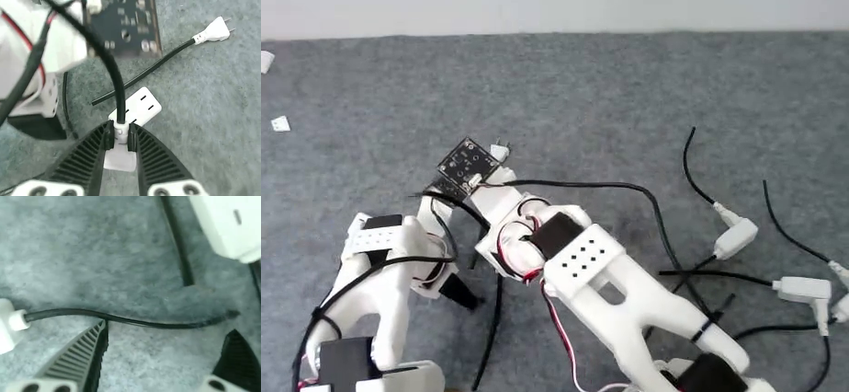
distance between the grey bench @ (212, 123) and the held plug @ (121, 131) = 13cm
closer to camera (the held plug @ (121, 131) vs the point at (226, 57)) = the held plug @ (121, 131)
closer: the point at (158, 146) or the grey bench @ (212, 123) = the point at (158, 146)
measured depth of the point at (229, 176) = 20cm
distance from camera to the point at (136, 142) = 11cm
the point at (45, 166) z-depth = 20cm
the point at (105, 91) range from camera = 21cm
